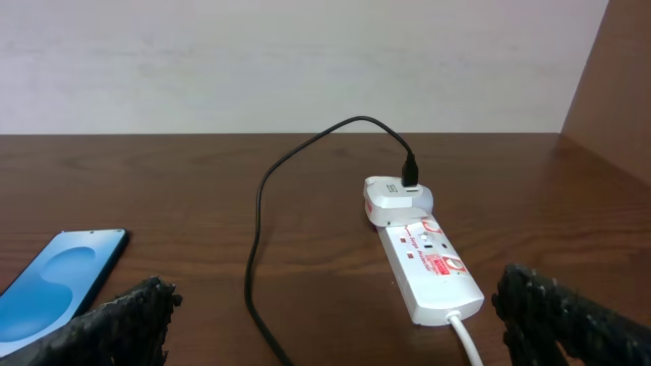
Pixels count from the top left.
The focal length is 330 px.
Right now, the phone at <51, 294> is 30.1 cm from the gripper tips.
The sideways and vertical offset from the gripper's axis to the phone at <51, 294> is 23.2 cm to the left and 13.2 cm down.
